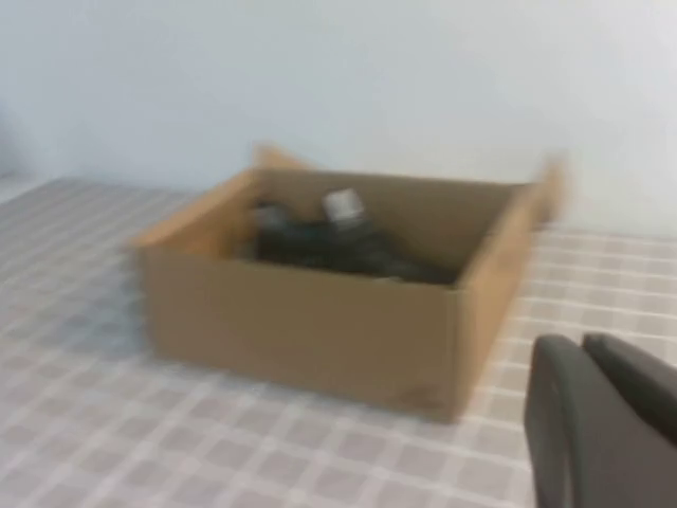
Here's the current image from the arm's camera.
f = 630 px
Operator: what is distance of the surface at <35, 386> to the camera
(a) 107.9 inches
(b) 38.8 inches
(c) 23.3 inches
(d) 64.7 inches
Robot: c
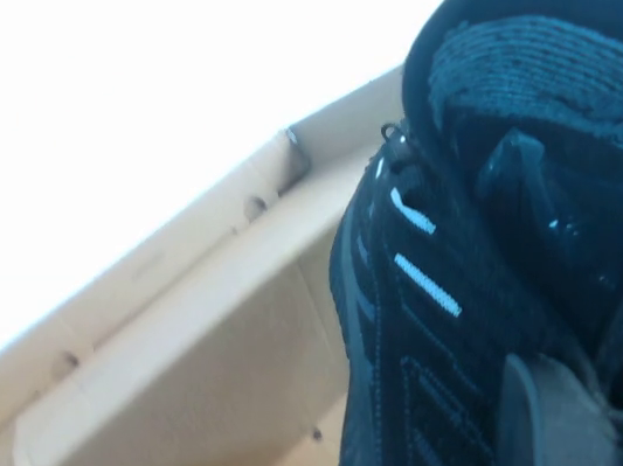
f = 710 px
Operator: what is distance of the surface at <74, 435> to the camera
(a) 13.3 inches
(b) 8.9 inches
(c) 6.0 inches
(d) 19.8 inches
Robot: a
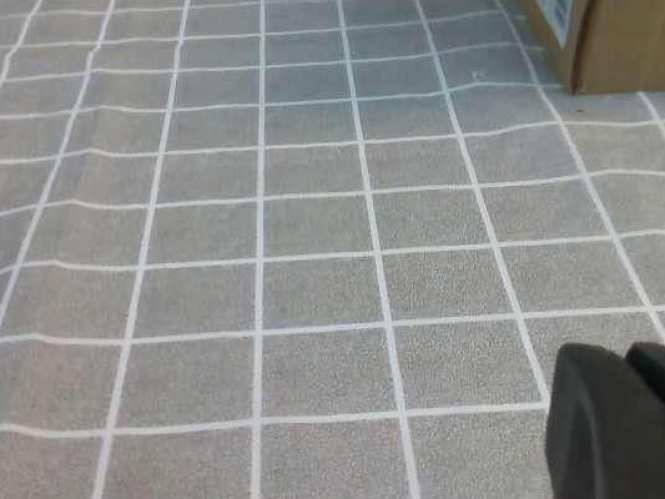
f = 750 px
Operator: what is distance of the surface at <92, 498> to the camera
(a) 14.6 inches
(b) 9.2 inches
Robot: b
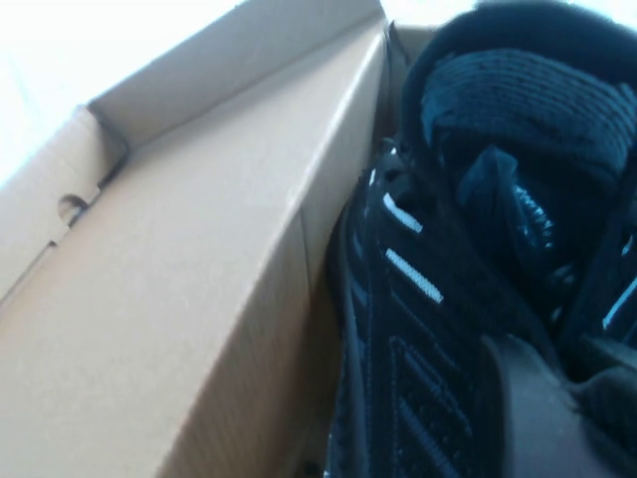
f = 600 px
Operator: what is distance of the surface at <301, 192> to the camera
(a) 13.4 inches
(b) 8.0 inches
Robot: b
